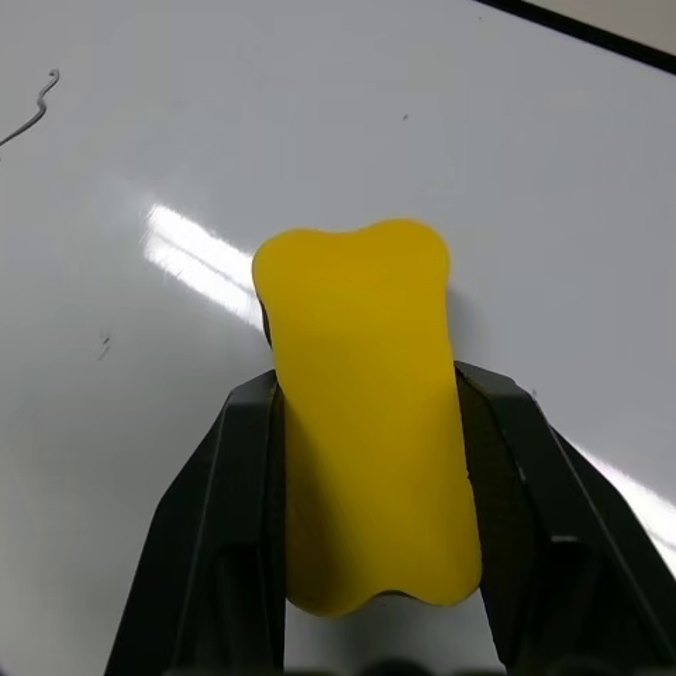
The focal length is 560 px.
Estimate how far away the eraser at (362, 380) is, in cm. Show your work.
Actual size ≈ 5.9 cm
Edges: (347, 233), (385, 591)
Size in the image = √((385 - 347)² + (591 - 233)²) = 360 px
Depth = focal length · actual size / size in the image = 560 · 5.9 / 360 = 9.2 cm
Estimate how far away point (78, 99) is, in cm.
15.7
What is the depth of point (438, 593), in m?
0.08
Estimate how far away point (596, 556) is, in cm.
6.1
